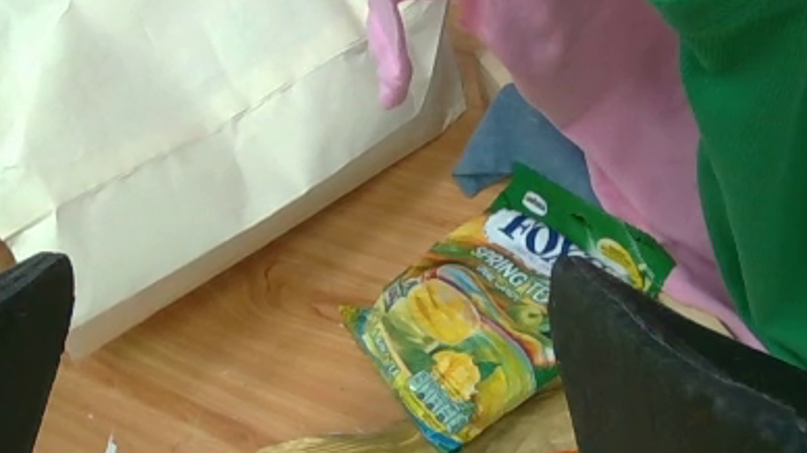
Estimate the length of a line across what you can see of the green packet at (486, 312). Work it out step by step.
Physical span ≈ 14.9 cm
Edge pixels: (393, 390), (607, 214)
Span in pixels = √((607 − 393)² + (390 − 214)²) = 277 px
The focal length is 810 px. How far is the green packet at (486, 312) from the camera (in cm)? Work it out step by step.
Distance = focal length × physical span / span in pixels = 810 × 14.9 / 277 = 43.6 cm
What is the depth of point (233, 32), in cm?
48.7
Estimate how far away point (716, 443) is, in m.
0.085
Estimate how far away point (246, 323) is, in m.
0.514
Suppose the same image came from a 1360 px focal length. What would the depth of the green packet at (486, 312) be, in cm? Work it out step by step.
Distance = focal length × physical span / span in pixels = 1360 × 14.9 / 277 = 73.2 cm
